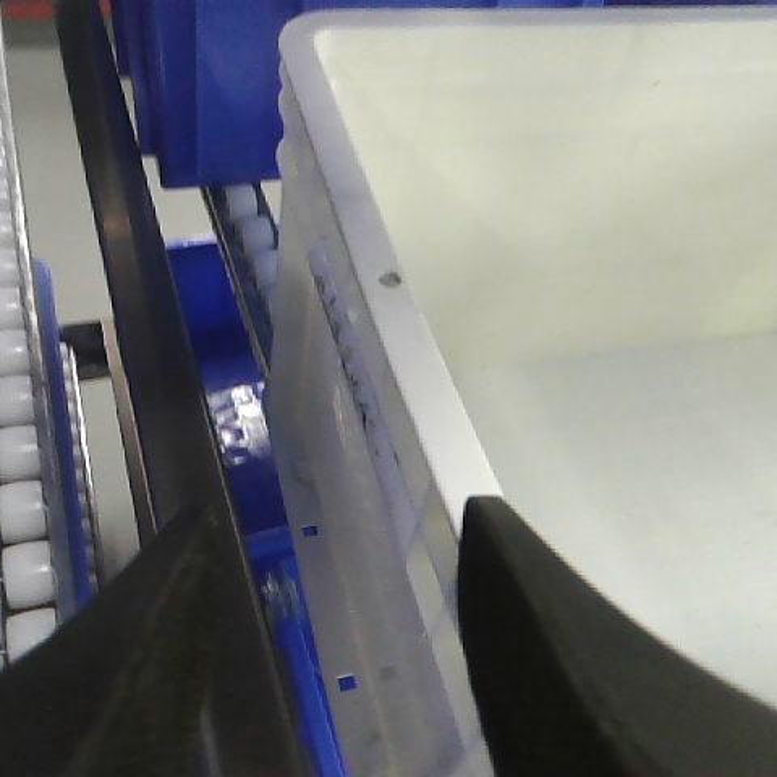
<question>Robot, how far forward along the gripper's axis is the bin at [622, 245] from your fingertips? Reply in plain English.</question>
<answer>The remaining forward travel before the fingers are even with the bin at [622, 245] is 32.7 cm.</answer>
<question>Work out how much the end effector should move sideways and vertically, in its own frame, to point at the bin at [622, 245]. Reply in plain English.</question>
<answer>To center the bin at [622, 245] on the tool axis, the gripper moves 15.8 cm to the right and 3.4 cm down.</answer>
